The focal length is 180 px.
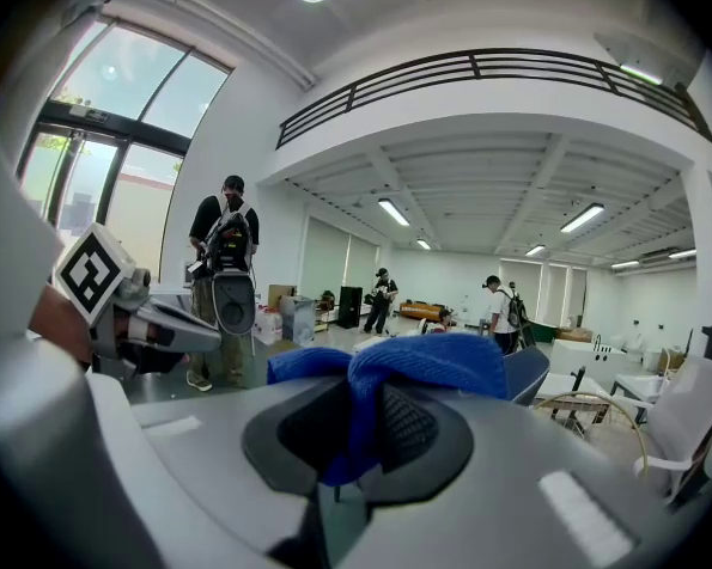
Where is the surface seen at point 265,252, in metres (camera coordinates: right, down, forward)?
(-1.551, -0.536, 2.893)

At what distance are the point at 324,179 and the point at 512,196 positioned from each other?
3.008 m

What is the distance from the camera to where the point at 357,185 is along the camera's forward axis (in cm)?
285.0

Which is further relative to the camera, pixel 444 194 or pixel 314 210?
pixel 314 210

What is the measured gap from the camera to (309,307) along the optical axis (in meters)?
3.189

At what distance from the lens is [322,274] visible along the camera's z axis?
4.294 metres

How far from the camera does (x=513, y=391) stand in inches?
19.70

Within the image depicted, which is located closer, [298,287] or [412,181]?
[412,181]

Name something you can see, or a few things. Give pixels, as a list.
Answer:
- blue cloth (397, 362)

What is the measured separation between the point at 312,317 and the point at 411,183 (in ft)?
9.285

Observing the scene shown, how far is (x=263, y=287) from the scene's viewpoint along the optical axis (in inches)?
116.47

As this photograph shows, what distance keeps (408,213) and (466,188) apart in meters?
1.624

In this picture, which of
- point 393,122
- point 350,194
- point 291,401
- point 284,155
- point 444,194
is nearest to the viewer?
point 291,401

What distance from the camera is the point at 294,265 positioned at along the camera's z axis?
3.468 m

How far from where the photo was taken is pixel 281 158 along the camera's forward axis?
6.928 feet

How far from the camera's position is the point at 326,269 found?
4.384 m

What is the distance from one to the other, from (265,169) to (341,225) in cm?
228.7

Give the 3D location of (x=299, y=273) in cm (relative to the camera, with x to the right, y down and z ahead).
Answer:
(-113.0, -22.7, 355.5)
